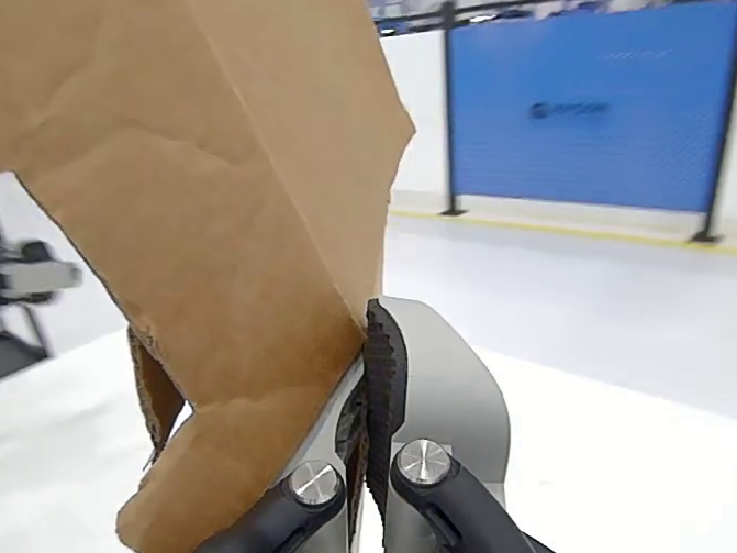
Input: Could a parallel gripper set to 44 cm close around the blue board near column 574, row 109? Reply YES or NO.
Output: NO.
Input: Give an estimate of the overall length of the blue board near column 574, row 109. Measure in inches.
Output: Roughly 53.3 in at its longest.
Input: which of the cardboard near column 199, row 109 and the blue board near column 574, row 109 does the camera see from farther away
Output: Farther: the blue board
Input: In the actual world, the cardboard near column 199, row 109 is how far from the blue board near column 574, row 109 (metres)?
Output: That's roughly 2.882 m.
